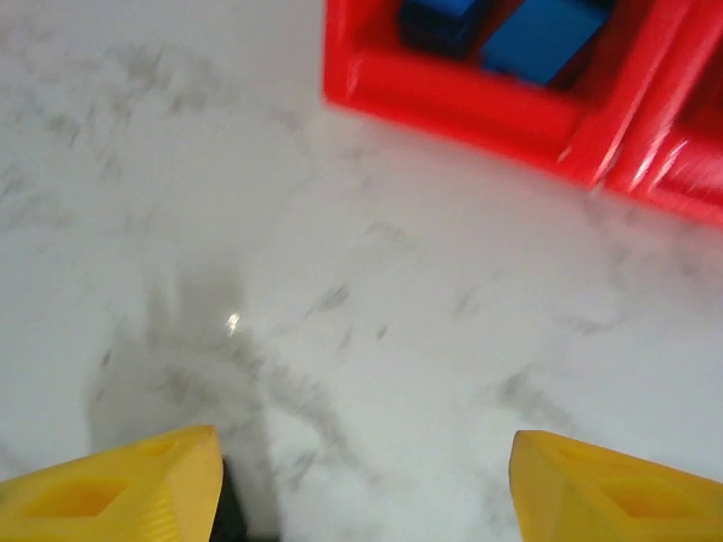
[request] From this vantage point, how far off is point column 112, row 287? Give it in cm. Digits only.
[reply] 23.9
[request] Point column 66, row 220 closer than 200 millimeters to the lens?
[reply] No
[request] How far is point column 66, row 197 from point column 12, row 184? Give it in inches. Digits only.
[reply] 1.5
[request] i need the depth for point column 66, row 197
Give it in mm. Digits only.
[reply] 258
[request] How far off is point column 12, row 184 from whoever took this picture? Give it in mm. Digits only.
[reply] 267
